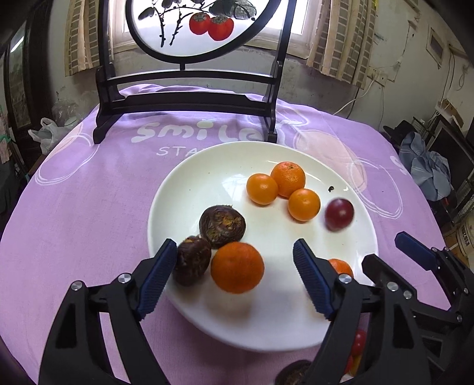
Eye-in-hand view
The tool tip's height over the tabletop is 1.9 inches.
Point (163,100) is 1.3 inches above the tabletop.
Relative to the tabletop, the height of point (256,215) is 0.0 inches.
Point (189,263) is 1.8 inches above the tabletop.
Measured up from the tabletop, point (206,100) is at 1.3 inches.
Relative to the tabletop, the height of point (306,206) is 1.0 inches.
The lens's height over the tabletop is 6.8 inches.
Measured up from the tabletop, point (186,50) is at 5.3 inches.
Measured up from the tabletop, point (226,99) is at 1.6 inches.
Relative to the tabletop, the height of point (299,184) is 1.0 inches.
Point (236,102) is 1.3 inches above the tabletop.
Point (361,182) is 0.0 inches above the tabletop.
